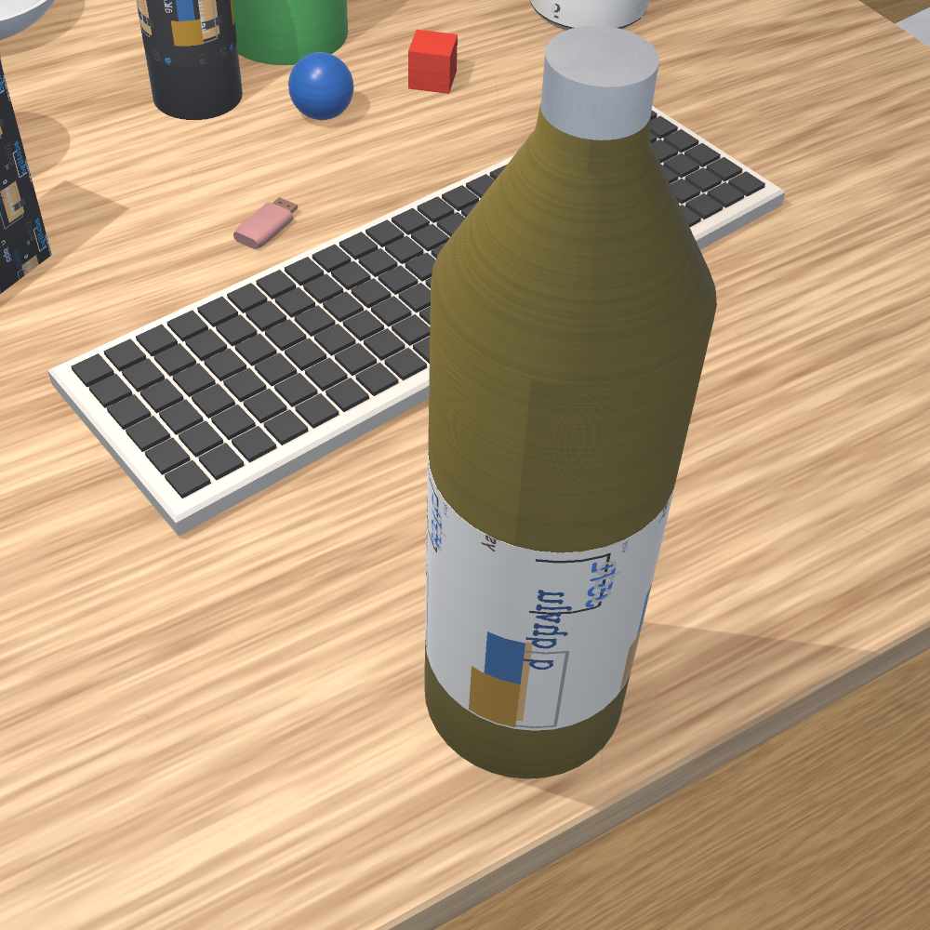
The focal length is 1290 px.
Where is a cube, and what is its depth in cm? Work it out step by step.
Position in the image: (432, 61)
Edge pixels: (428, 90), (435, 32)
Size in the image = √((435 − 428)² + (90 − 32)²) = 58 px
True size ≈ 3.9 cm
Distance from the camera = focal length × true size ÷ size in the image = 1290 × 3.9 ÷ 58 = 86.7 cm
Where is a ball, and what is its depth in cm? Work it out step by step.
Position in the image: (321, 86)
Edge pixels: (320, 52), (320, 119)
Size in the image = 119 − 52 = 67 px
True size ≈ 4.2 cm
Distance from the camera = focal length × true size ÷ size in the image = 1290 × 4.2 ÷ 67 = 80.9 cm
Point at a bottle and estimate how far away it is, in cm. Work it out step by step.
Position in the image: (558, 418)
Edge pixels: (429, 371), (687, 431)
Size in the image = √((687 − 429)² + (431 − 371)²) = 265 px
True size ≈ 8.4 cm
Distance from the camera = focal length × true size ÷ size in the image = 1290 × 8.4 ÷ 265 = 40.9 cm
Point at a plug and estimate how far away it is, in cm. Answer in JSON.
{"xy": [265, 223], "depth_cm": 76.8}
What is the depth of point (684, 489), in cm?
65.0
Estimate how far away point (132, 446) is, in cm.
63.9
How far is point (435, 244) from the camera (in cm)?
74.7
